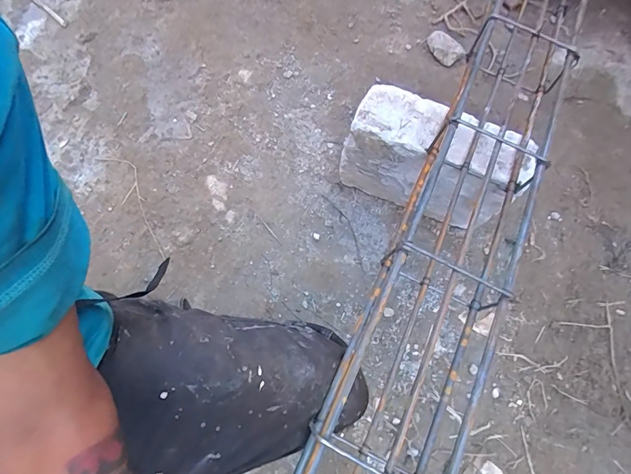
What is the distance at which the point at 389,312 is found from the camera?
28.13 inches

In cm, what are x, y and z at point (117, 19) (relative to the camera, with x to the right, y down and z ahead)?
(-47.8, -52.6, 94.3)

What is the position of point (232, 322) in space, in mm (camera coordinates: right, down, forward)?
(-97, 100, 457)

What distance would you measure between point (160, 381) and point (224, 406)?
0.070 meters

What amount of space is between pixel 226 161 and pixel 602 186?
0.818 meters

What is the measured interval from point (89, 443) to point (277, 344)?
222mm

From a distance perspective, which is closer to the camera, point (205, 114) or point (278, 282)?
point (278, 282)

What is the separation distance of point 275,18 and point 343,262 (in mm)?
678

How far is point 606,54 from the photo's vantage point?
999 mm

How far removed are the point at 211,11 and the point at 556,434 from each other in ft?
3.792

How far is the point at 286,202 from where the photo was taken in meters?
0.776

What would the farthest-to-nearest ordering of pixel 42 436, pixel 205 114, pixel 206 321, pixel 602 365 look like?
pixel 205 114
pixel 602 365
pixel 206 321
pixel 42 436

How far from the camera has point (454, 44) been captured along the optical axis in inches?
37.50

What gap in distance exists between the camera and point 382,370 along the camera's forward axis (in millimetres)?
677

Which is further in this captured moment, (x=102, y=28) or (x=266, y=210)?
(x=102, y=28)

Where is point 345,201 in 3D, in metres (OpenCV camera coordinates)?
(0.060, -0.072, 0.796)

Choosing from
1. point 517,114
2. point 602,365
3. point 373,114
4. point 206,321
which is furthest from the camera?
point 517,114

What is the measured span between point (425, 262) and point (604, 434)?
0.417m

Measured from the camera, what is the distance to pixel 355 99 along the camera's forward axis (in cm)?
89.4

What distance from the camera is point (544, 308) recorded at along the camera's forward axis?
74.2cm

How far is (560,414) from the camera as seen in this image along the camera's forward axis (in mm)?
680

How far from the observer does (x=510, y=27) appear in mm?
1015

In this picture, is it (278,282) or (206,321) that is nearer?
(206,321)
